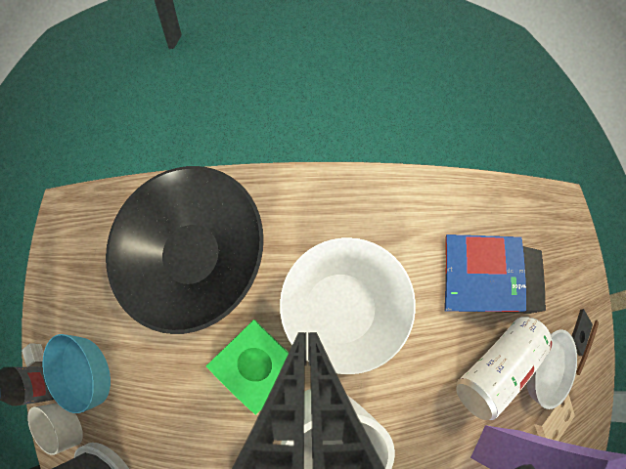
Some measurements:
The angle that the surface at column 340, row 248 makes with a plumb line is 24 degrees.
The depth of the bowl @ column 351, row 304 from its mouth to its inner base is 48 mm.
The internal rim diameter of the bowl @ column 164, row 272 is 169 mm.
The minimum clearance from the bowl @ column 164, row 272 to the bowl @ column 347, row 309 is 27 mm.
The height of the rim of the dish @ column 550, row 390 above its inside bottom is 19 mm.
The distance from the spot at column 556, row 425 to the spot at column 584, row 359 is 134 mm.
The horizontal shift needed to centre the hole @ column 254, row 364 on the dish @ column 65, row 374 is 227 mm.
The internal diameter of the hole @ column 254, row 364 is 34 mm.
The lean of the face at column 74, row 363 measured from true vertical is 90 degrees.
